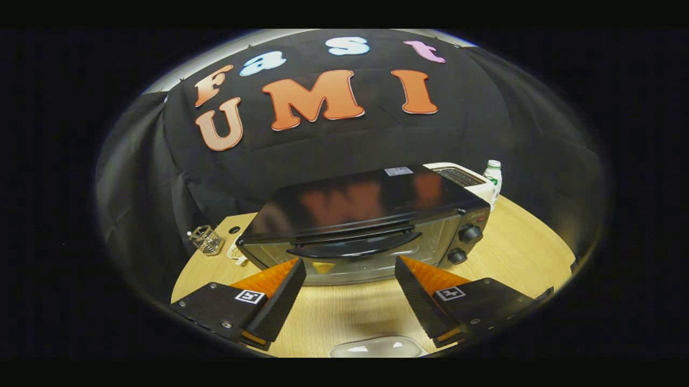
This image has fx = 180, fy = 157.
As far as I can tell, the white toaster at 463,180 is 41.8 centimetres from the camera.
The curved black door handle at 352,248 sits 19.9 centimetres from the camera.
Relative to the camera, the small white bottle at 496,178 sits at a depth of 39.5 centimetres.
